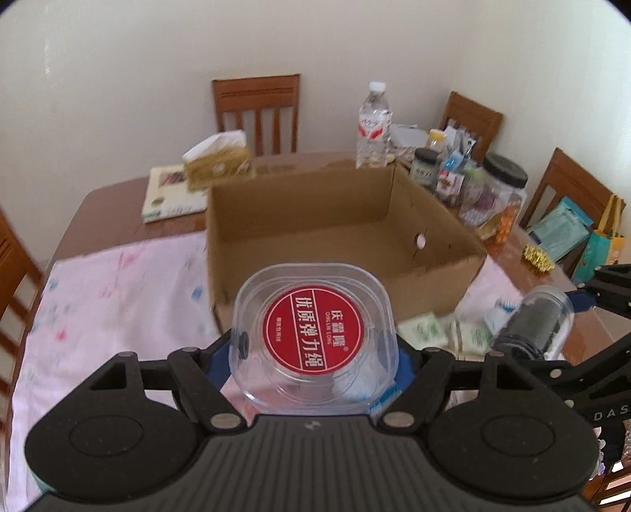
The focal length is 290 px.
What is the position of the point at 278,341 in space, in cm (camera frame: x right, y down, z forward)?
(-1.4, 3.3, 12.2)

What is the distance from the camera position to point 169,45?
88.0 centimetres

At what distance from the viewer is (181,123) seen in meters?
1.15

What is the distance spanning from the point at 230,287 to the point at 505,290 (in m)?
0.42

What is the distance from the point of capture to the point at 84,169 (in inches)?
43.44

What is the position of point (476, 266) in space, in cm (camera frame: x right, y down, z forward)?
(17.9, 0.2, 28.3)

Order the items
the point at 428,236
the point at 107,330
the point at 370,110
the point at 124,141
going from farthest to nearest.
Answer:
the point at 124,141
the point at 370,110
the point at 428,236
the point at 107,330

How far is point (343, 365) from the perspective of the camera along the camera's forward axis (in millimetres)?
112

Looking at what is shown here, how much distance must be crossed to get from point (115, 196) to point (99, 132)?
0.86 meters

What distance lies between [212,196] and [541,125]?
4.289 feet

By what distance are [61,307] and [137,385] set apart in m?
0.42

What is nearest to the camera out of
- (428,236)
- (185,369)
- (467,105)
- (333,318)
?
(185,369)

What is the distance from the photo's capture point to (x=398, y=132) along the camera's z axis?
126.0cm

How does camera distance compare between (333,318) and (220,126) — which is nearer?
(333,318)

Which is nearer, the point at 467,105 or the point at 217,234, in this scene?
the point at 217,234

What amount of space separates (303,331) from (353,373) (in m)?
0.03

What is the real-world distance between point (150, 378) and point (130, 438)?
0.131ft

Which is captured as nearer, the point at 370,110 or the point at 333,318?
the point at 333,318

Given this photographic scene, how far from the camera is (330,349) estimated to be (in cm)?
11.7

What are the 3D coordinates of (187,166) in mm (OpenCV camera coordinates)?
(-228, -181, 484)

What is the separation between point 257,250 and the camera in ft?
1.43

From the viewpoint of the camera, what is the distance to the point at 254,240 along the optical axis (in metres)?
0.45

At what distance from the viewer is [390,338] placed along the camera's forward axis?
4.78 inches
